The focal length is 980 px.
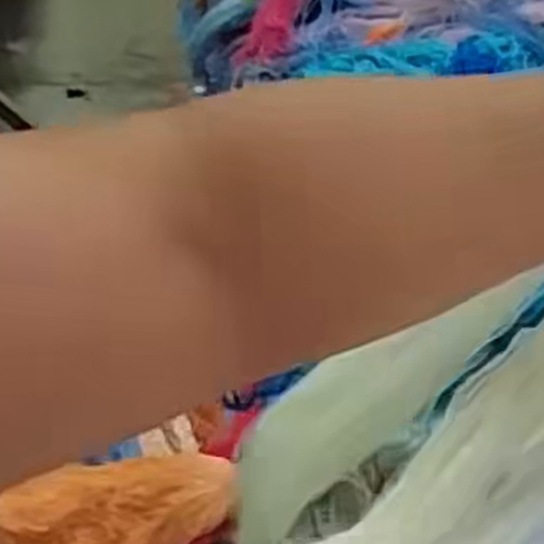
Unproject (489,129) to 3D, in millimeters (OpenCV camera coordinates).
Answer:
(76, -50, 335)

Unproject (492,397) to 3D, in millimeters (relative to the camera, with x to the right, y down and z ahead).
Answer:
(102, 58, 448)

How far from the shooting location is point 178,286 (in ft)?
1.028

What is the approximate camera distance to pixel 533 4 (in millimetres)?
790

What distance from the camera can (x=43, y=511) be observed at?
3.706ft

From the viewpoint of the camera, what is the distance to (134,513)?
1071 mm

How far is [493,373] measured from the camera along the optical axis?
17.76 inches

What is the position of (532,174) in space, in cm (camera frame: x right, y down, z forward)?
(9.3, -3.5, 34.2)

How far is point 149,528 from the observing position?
42.01 inches

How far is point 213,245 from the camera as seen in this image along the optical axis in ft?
1.031

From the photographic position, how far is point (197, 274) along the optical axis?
315mm

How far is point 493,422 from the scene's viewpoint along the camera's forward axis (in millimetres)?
445
